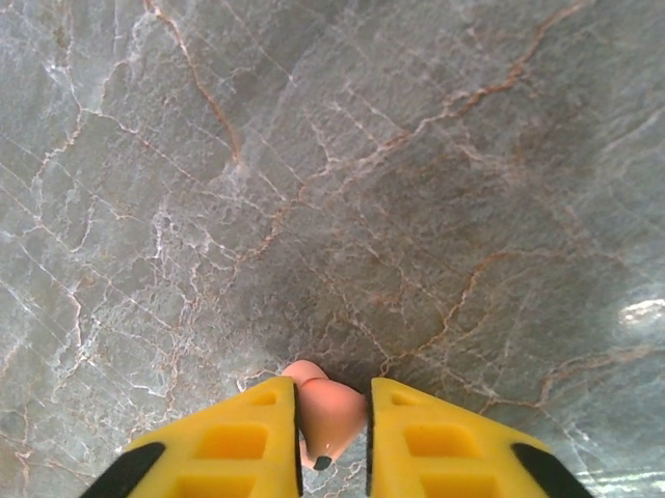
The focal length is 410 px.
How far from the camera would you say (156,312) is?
112 millimetres

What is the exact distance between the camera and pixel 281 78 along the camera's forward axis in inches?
3.04

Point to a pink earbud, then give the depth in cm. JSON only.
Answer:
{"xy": [330, 408], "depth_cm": 8.8}

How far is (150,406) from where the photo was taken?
5.03 inches

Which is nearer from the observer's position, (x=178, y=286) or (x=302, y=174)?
(x=302, y=174)

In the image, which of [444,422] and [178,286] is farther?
[178,286]

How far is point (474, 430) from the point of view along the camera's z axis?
2.64 inches

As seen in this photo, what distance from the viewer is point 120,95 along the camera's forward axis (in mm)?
91

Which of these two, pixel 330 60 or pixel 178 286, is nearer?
pixel 330 60

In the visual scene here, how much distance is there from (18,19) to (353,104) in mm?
83

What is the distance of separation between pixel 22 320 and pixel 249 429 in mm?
113

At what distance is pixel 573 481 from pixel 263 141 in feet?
0.250

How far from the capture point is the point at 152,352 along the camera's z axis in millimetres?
118

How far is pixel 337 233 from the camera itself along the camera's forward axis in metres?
0.084

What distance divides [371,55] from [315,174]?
0.96 inches

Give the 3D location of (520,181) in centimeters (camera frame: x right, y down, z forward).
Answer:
(3.1, -1.1, 6.9)

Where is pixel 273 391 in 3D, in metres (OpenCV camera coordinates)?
(-0.013, 0.030, 0.082)

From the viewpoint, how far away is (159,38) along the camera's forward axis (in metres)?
0.083
